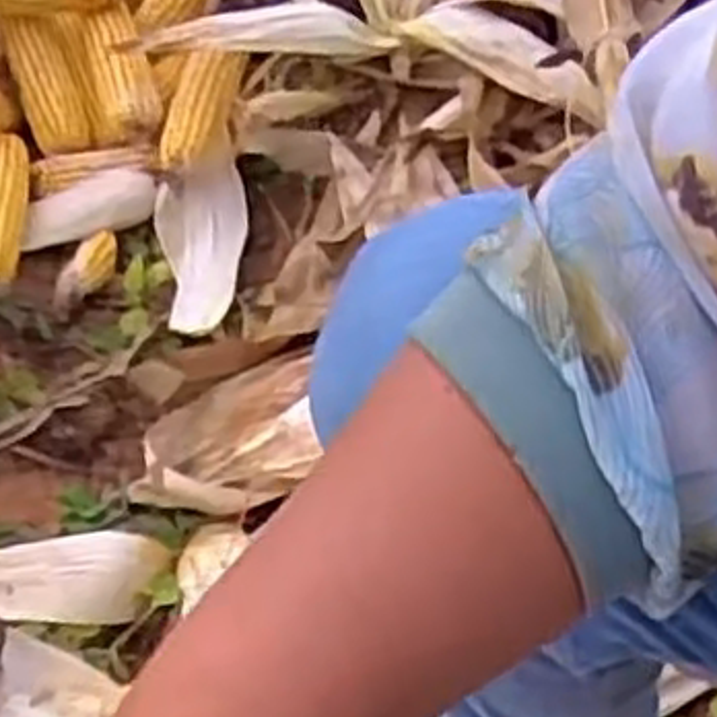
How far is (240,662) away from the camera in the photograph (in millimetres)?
310

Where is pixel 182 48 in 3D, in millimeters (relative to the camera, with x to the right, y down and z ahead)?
(-155, -275, 1217)

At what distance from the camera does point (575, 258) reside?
0.345 meters

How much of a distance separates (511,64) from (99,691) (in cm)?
59.3

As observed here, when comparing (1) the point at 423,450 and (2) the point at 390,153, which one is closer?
(1) the point at 423,450

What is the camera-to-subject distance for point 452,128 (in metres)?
1.092

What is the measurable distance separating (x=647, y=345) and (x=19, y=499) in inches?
29.15

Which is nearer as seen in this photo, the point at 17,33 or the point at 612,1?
the point at 612,1

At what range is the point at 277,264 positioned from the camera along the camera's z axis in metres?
1.141

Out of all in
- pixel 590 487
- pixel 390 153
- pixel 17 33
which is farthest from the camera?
pixel 17 33

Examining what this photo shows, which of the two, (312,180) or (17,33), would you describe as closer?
(312,180)

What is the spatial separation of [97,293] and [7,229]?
0.312ft

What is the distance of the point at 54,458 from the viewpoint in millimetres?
1028

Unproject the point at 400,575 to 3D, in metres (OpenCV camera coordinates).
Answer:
(0.010, 0.050, 0.317)

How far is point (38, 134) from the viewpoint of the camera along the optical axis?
1.286m

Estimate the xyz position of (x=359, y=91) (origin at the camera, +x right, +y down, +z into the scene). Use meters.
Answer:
(0.001, -0.232, 1.187)

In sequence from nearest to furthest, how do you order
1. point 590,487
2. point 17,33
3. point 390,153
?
point 590,487 → point 390,153 → point 17,33

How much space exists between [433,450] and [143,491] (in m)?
0.671

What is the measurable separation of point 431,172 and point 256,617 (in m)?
0.806

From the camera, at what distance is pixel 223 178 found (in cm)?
119.4

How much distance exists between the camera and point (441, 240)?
444mm

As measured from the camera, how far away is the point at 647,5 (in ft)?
3.689
